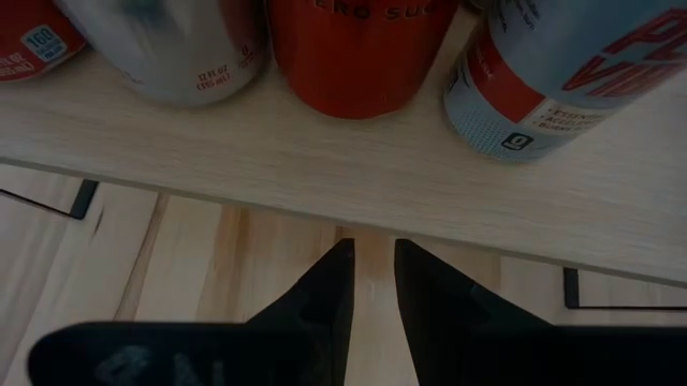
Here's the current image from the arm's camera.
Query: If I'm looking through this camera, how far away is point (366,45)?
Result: Around 10.2 centimetres.
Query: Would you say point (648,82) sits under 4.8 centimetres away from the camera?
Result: No.
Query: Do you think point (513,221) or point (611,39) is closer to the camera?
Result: Point (611,39).
